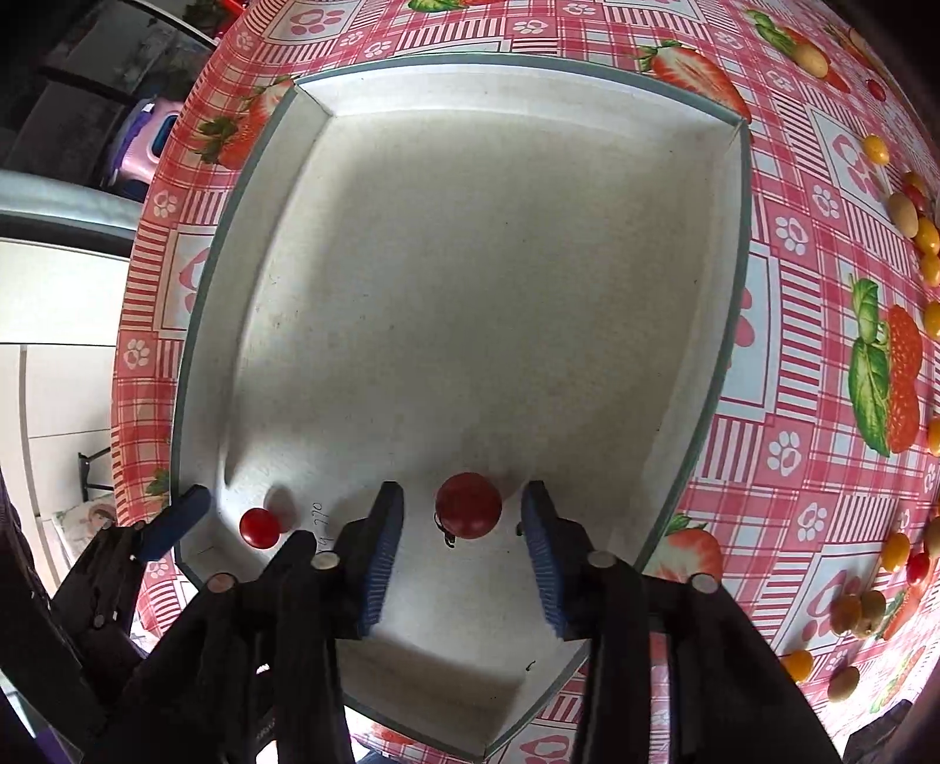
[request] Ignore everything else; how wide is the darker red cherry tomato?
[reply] 24 millimeters
